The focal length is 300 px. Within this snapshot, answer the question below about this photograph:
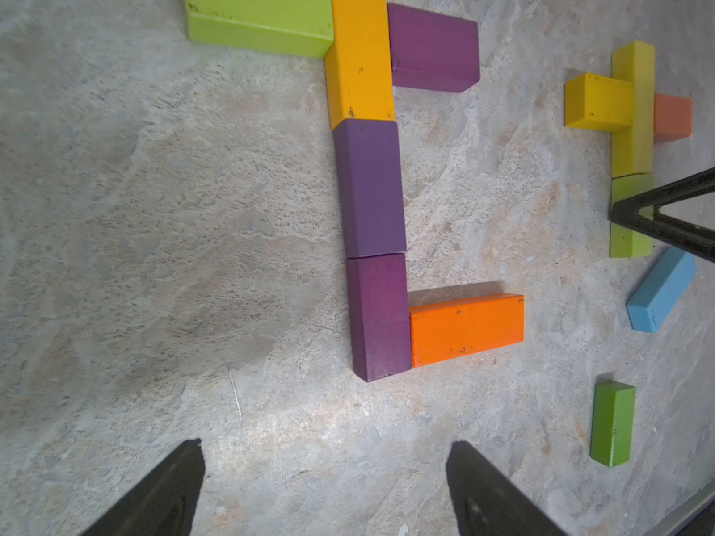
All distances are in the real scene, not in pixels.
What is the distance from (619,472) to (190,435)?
14.47 inches

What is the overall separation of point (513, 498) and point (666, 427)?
1.273ft

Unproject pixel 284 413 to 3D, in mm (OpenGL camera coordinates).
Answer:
(-36, -67, -140)

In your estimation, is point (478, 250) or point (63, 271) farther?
point (478, 250)

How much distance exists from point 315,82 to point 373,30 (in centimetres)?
3.3

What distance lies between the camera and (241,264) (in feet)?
0.425

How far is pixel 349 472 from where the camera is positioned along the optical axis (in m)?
0.158

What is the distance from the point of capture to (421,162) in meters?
0.175

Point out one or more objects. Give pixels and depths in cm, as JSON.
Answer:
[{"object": "lime block", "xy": [629, 188], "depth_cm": 25.5}, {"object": "purple blocks", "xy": [370, 186], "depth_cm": 14.4}]

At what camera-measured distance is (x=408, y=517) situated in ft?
0.582

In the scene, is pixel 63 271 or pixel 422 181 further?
pixel 422 181

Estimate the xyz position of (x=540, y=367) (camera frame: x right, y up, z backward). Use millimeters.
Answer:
(132, -69, -231)

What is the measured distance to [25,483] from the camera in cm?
9.4

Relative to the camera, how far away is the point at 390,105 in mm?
147

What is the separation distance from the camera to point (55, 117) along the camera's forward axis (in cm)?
9.9

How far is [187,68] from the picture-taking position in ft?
0.389

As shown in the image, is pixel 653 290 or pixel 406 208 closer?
pixel 406 208

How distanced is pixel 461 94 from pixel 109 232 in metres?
0.193
